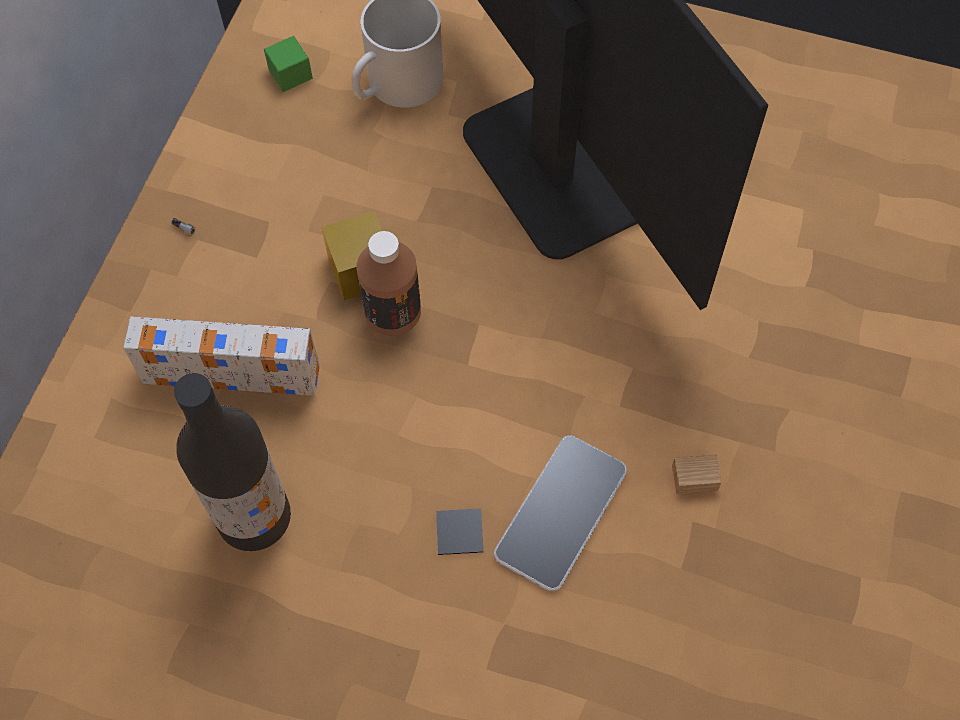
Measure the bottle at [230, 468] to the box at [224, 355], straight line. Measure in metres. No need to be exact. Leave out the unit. 0.2
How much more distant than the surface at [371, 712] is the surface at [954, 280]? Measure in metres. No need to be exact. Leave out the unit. 0.2
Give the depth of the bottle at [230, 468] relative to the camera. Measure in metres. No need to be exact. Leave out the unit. 1.1
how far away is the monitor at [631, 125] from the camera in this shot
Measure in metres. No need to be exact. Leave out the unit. 1.3
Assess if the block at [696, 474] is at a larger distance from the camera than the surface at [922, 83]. no
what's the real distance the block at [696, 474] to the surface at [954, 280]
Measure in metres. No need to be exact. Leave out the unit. 0.4
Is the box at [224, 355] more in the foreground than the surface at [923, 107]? yes
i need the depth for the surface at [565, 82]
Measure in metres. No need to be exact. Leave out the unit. 1.3
